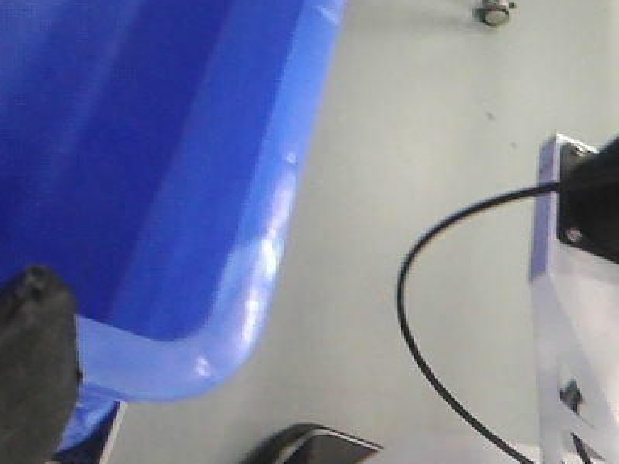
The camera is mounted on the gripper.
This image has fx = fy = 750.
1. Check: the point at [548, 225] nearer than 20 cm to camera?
no
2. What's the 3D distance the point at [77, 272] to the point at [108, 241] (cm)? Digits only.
2.0
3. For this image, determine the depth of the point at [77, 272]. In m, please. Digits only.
0.363
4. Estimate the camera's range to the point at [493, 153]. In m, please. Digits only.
1.474
